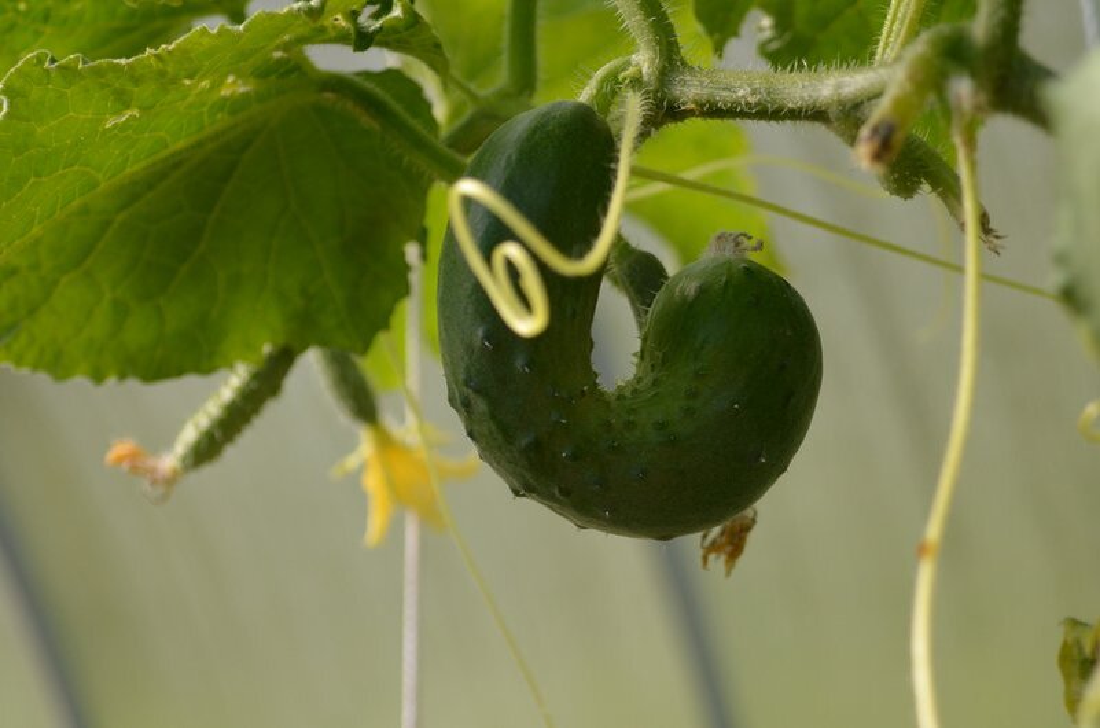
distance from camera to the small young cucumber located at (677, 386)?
36.1 centimetres
